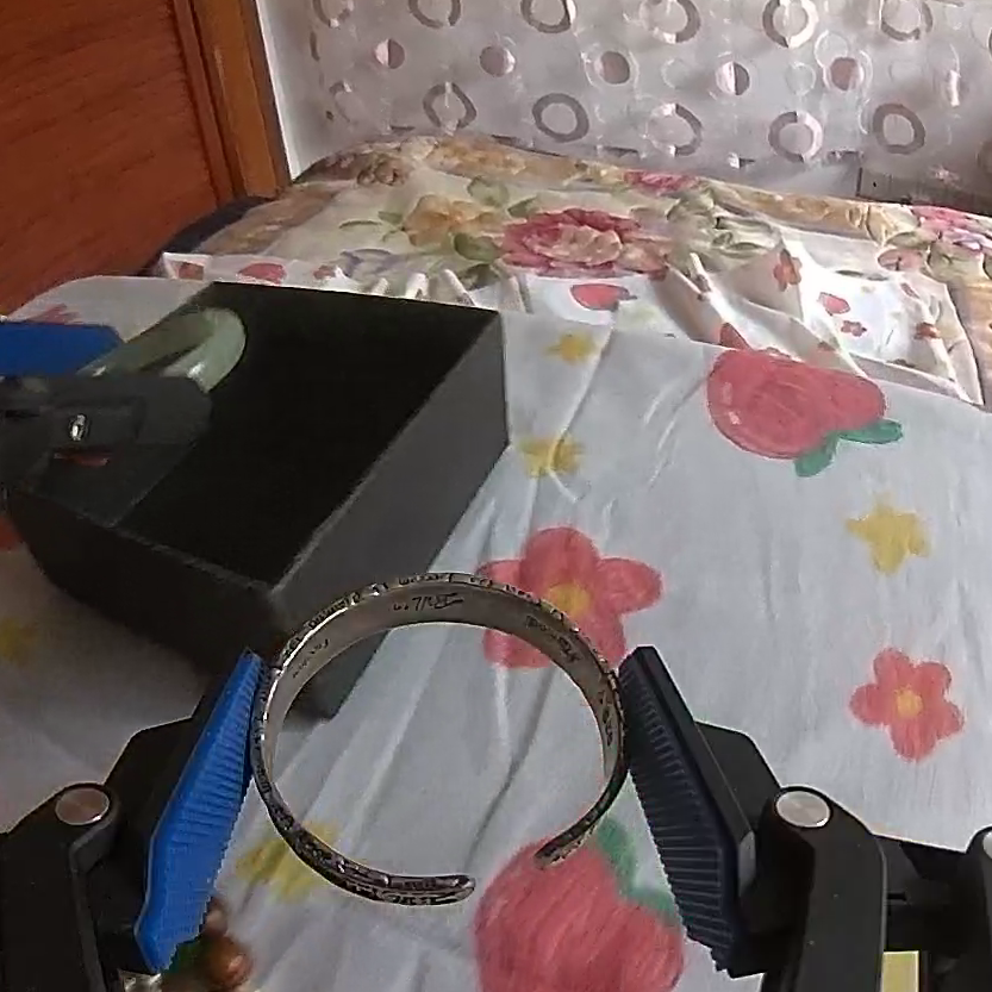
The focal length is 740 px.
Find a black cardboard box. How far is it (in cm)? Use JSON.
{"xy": [356, 432], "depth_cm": 27.5}
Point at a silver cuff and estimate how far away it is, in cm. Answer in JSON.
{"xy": [429, 599], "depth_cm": 12.7}
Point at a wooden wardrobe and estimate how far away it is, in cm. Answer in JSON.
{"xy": [18, 125], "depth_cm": 82.3}
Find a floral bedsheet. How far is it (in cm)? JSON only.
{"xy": [918, 298], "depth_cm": 81.6}
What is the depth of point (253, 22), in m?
1.875
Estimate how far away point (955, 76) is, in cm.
128.3
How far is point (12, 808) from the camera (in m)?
0.174
